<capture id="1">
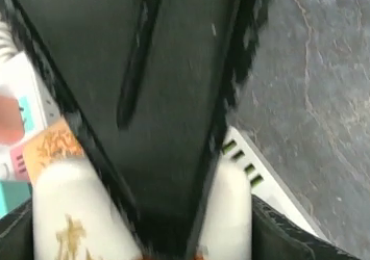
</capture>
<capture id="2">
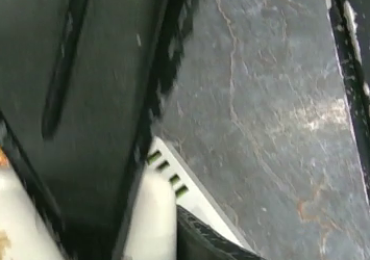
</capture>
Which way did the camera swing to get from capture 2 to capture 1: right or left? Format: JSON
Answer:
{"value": "left"}
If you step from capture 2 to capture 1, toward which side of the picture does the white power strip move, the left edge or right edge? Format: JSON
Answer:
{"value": "right edge"}
